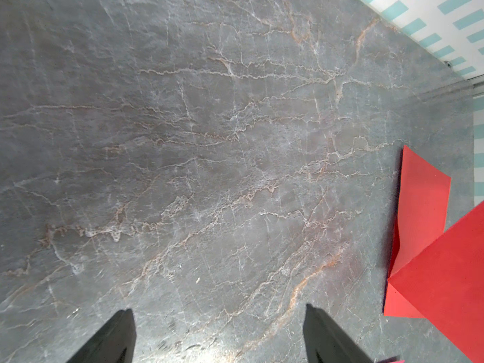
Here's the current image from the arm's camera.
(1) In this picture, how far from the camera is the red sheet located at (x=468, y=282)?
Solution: 22.2 centimeters.
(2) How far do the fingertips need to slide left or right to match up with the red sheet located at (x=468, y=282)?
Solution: Right 24.8 centimeters.
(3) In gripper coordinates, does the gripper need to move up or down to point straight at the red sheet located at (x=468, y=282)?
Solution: Down.
